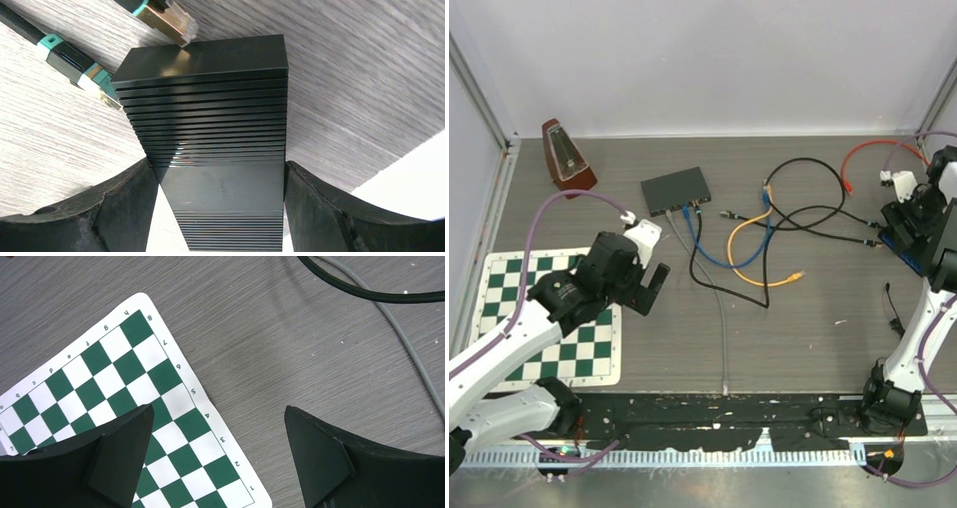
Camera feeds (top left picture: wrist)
1. Which is nearer to the camera, would you say: the spot at [168, 231] or the ribbed box at pixel [211, 144]? Tell me briefly.
The ribbed box at pixel [211, 144] is closest.
2. Along the viewing direction, how far away is the plugs at pixel [170, 18]? Tell me briefly.
Depth: 10.5 cm.
3. Who is nearer to the camera, the spot at [320, 235] or the spot at [431, 5]? Tell me briefly.
The closer one is the spot at [320, 235].
4. Of the spot at [322, 235] and the spot at [16, 156], which is a longer way from the camera? Tell me briefly.
The spot at [16, 156], by depth.
5. distance from camera to the spot at [31, 111]? Tell me briefly.
Roughly 15.6 cm.
